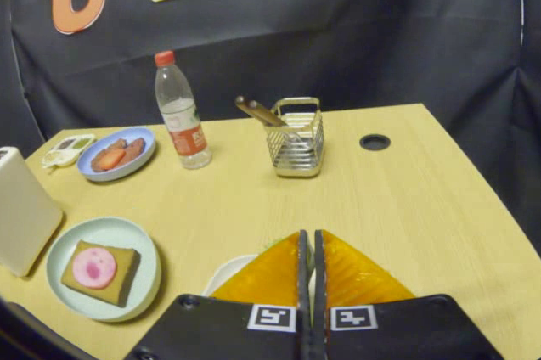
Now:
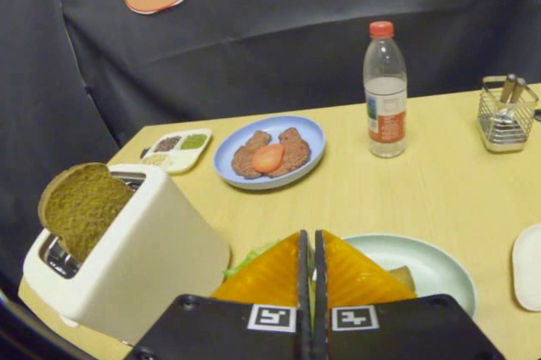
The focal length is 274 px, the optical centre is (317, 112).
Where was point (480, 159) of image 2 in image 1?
[266, 180]
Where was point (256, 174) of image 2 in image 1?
[100, 170]
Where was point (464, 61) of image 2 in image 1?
[329, 81]
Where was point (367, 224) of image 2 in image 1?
[142, 217]
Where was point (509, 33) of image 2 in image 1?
[382, 50]
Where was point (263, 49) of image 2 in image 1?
[144, 68]
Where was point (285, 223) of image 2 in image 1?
[102, 208]
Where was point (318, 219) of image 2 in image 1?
[118, 208]
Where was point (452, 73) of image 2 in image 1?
[312, 92]
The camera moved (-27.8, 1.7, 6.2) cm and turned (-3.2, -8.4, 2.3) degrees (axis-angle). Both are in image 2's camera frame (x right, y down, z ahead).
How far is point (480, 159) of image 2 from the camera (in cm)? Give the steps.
Match in image 1: (266, 180)
Lens distortion: too large to triangulate
Depth: about 37.6 cm
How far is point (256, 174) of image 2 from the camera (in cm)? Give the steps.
Match in image 1: (100, 170)
Lens distortion: too large to triangulate
Depth: about 42.9 cm
